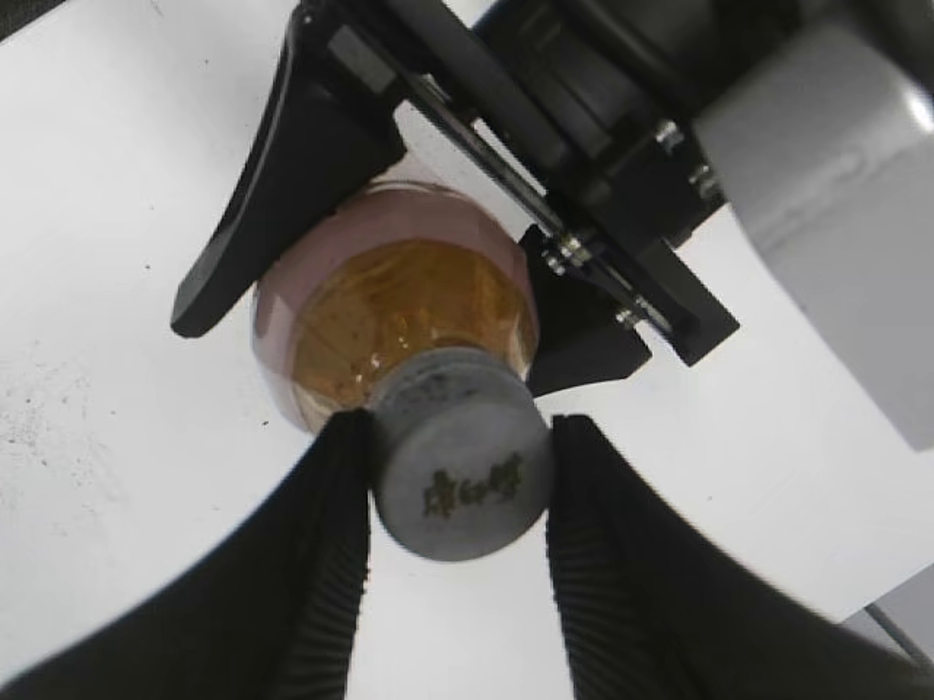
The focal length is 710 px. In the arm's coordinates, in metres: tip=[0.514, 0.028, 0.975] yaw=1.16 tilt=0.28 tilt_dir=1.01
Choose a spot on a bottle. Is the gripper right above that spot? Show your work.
Bottle: pixel (397, 312)
Spot straight below the gripper: (463, 473)
Offset right in the picture ≈ -0.005 m
Offset up in the picture ≈ 0.020 m
Picture right, in the arm's axes = (cos(yaw), sin(yaw)) = (cos(1.16), sin(1.16)) = (0.399, 0.917)
Picture up, in the arm's axes = (-sin(yaw), cos(yaw)) = (-0.917, 0.399)
Move = offset right × picture right + offset up × picture up = -0.005 × (0.399, 0.917) + 0.020 × (-0.917, 0.399) = (-0.020, 0.003) m
Target = tip + move = (0.514, 0.028) + (-0.020, 0.003) = (0.494, 0.031) m
Length of the move = √((-0.020)² + 0.003²) = 0.02022 m
Lined up (within 0.02 m)? 0.02022 ≥ 0.02, so no
